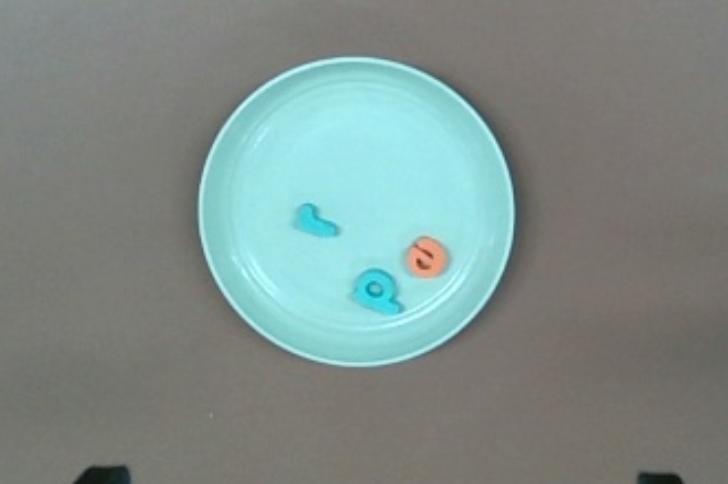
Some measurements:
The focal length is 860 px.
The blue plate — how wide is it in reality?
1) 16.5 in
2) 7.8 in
2)

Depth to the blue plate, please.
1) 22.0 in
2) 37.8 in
1)

